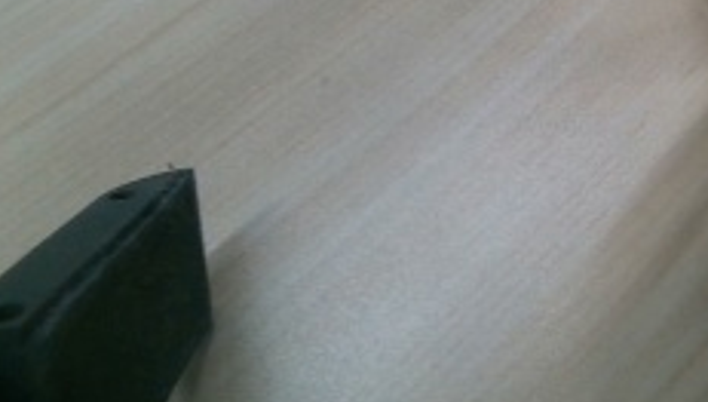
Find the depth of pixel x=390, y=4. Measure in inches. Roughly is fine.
Approximately 5 in
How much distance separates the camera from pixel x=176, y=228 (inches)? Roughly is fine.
Approximately 3 in
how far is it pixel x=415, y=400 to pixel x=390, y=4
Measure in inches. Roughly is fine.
Approximately 3 in
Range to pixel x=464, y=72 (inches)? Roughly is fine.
Approximately 5 in
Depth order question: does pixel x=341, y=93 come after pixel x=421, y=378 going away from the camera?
Yes
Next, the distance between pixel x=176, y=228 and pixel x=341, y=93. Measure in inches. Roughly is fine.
Approximately 2 in
